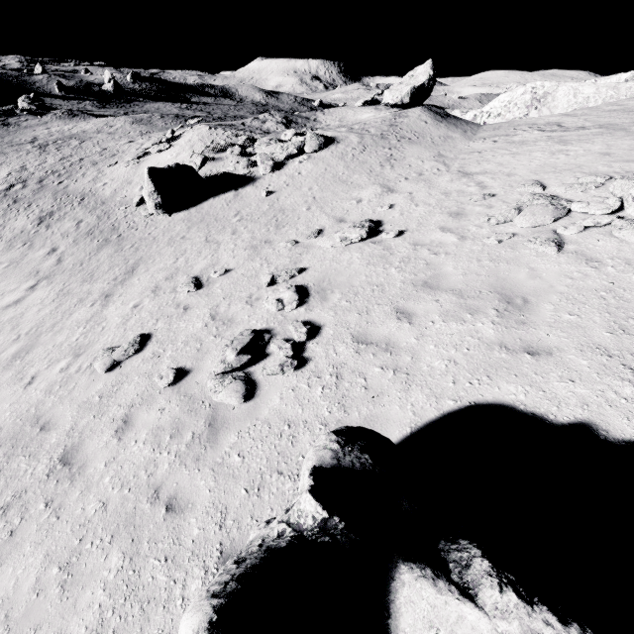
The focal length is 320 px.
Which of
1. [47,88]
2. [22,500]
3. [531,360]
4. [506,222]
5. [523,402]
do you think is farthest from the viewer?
[47,88]

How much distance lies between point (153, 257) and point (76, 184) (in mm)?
15570

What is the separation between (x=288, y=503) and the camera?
427 centimetres

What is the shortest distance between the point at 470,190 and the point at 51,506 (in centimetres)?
1386

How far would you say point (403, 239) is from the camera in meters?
9.59

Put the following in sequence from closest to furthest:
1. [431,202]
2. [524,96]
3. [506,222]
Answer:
[506,222], [431,202], [524,96]

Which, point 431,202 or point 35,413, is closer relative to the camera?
point 35,413

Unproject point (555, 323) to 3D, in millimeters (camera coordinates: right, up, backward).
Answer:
(4092, -111, -5445)

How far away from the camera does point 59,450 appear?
6.14 meters

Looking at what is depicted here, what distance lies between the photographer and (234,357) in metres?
6.55

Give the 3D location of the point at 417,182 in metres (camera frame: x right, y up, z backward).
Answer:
(4.25, 5.68, -13.41)

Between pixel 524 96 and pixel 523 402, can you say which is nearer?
pixel 523 402

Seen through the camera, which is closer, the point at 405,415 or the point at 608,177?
the point at 405,415

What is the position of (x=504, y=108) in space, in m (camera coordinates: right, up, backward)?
(12.22, 13.58, -20.64)

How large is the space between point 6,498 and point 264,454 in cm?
476

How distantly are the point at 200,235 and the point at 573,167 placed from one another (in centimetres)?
1411

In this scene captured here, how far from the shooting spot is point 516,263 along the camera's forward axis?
7.11 m

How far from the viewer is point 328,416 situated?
17.1ft

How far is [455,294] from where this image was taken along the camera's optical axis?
267 inches

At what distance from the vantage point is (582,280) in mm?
6078

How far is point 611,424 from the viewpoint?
13.1ft

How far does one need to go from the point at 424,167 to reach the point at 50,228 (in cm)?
2069

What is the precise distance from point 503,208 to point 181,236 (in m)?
12.7
